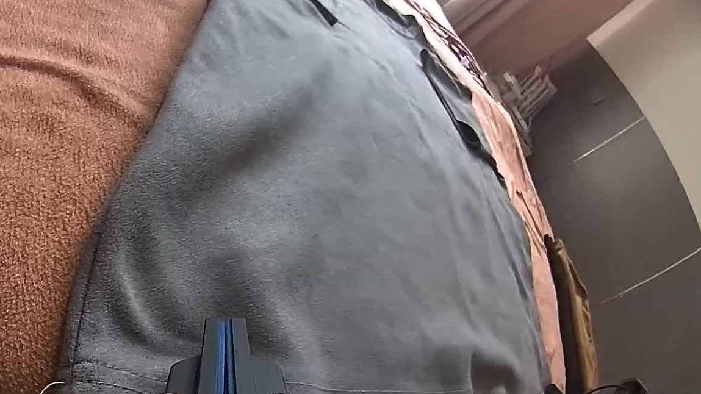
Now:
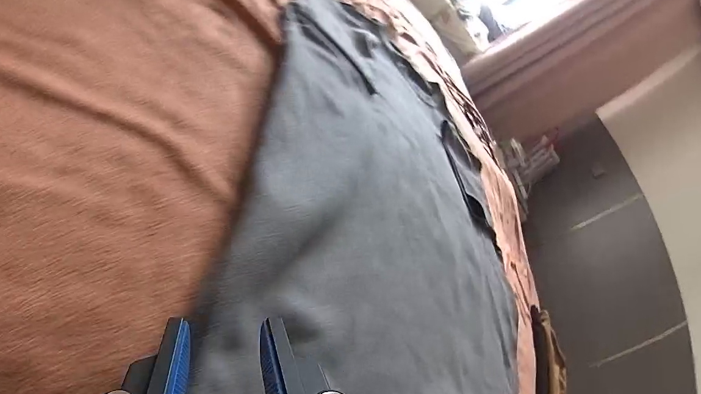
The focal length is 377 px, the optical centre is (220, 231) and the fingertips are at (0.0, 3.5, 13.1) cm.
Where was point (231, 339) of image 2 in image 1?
[141, 257]
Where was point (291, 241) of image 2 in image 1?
[218, 154]
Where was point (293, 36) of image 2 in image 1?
out of view
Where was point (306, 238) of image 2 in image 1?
[239, 150]
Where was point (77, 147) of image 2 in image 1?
out of view
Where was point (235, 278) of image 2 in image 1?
[143, 193]
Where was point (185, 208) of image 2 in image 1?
[91, 132]
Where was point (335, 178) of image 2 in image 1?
[278, 91]
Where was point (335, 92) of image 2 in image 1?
[285, 19]
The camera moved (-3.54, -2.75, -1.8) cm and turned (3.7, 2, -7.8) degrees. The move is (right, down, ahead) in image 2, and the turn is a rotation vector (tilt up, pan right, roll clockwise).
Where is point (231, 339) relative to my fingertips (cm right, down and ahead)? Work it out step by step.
Match in image 1: (141, 257)
Lens distortion: small
With the camera's turn undone = (141, 257) rotated by (-3.7, -2, 7.8) degrees = (122, 270)
Disparity in x = 122 − 231 = -109 px
Pixels from centre = 122 − 220 = -98 px
Depth = (focal length × move right − pixels from centre × move ahead) ÷ disparity = (377 × (-3.54) − (-98) × (-1.8)) ÷ (-109) = (-1334.58 − 176.4) ÷ (-109) = -1510.98 ÷ (-109) = 13.9 cm
Right of the camera = (x − centre x) × depth ÷ focal length = (231 − 220) × 13.9 ÷ 377 = 0.4 cm
Down from the camera = (y − centre y) × depth ÷ focal length = (339 − 231) × 13.9 ÷ 377 = 4.0 cm
Offset = (right, down, depth) − fingertips = (0.4, 4.0, 13.9) − (0.0, 3.5, 13.1) = (0.4, 0.5, 0.8) cm
Is that point where the fingertips would close? maybe
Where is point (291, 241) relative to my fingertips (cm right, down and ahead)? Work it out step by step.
Match in image 1: (218, 154)
Lens distortion: small
With the camera's turn undone = (218, 154) rotated by (-3.7, -2, 7.8) degrees = (214, 179)
Disparity in x = 214 − 291 = -77 px
Pixels from centre = 214 − 220 = -6 px
Depth = (focal length × move right − pixels from centre × move ahead) ÷ disparity = (377 × (-3.54) − (-6) × (-1.8)) ÷ (-77) = (-1334.58 − 10.8) ÷ (-77) = -1345.38 ÷ (-77) = 17.5 cm
Right of the camera = (x − centre x) × depth ÷ focal length = (291 − 220) × 17.5 ÷ 377 = 3.3 cm
Down from the camera = (y − centre y) × depth ÷ focal length = (241 − 231) × 17.5 ÷ 377 = 0.5 cm
Offset = (right, down, depth) − fingertips = (3.3, 0.5, 17.5) − (0.0, 3.5, 13.1) = (3.3, -3.0, 4.4) cm
Is that point where the fingertips would close? no
